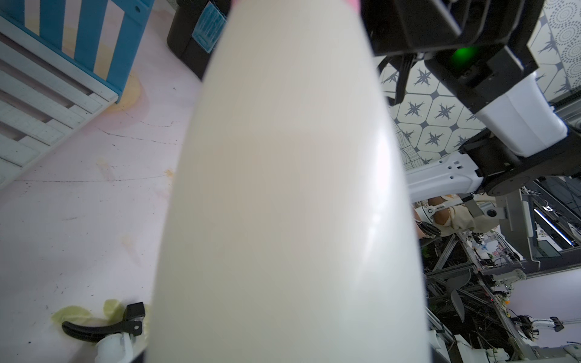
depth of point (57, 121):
9.0 inches.
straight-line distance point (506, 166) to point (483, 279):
108.7 inches.
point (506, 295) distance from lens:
86.2 inches.
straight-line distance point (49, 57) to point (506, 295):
140.1 inches.
